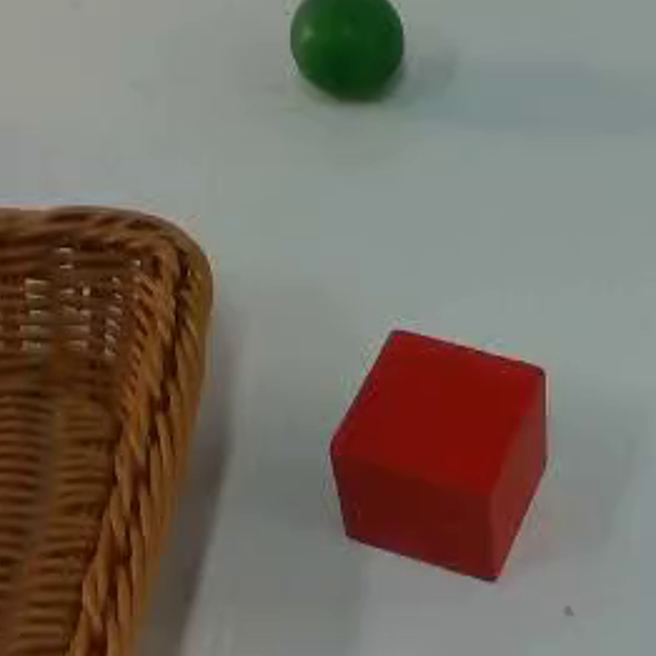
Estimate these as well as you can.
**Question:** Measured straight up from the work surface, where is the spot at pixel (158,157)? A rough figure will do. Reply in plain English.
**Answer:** Measured up from the work surface, the spot at pixel (158,157) is at 0 inches.

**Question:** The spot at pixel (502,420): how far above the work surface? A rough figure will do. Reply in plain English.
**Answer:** Relative to the work surface, the height of the spot at pixel (502,420) is 2 inches.

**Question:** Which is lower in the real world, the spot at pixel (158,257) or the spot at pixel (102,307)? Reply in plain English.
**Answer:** Of the spot at pixel (158,257) and the spot at pixel (102,307), the spot at pixel (102,307) is lower.

